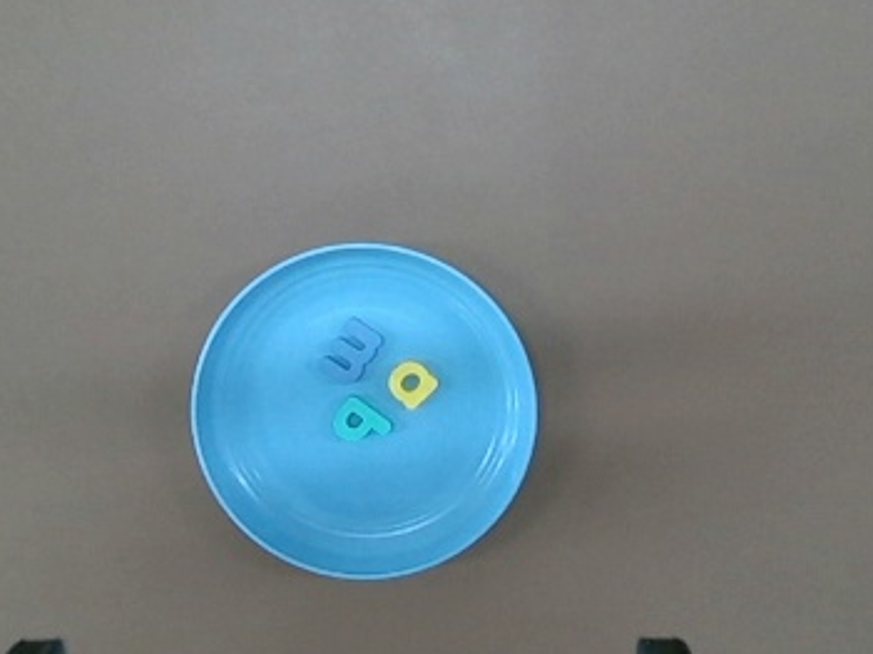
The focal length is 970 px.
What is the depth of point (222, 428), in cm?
56.0
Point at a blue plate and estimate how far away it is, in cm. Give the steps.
Pixel: (361, 461)
Edges: (192, 411), (535, 411)
Size in the image = 535 − 192 = 343 px
True size ≈ 19.6 cm
Depth = focal length × true size ÷ size in the image = 970 × 19.6 ÷ 343 = 55.4 cm
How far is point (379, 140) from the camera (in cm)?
55.5
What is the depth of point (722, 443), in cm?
57.7
